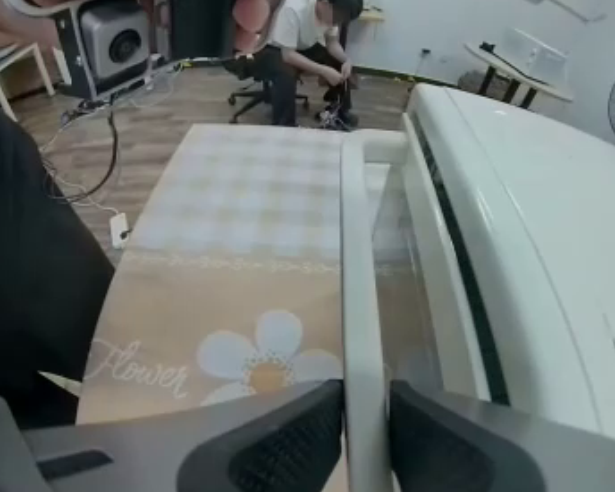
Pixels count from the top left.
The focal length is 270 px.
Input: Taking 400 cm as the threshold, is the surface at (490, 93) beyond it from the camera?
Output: no
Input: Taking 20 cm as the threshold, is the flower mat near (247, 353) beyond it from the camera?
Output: yes
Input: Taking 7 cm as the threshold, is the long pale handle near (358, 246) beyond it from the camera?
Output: yes
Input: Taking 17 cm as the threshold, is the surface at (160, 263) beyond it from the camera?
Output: yes
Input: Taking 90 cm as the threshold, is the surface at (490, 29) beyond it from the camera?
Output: yes
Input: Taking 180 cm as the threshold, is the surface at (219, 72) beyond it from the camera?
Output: yes
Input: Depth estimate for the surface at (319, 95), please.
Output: 231.4 cm
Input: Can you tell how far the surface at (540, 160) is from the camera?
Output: 12.4 cm
